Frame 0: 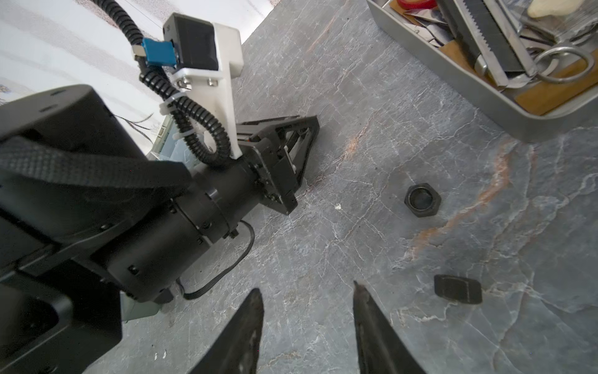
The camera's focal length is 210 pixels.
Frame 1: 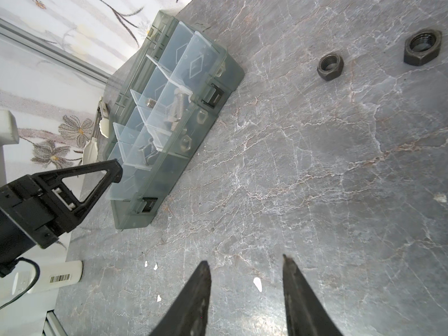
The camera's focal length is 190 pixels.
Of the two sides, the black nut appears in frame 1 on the right.
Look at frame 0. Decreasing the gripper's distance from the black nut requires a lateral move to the right.
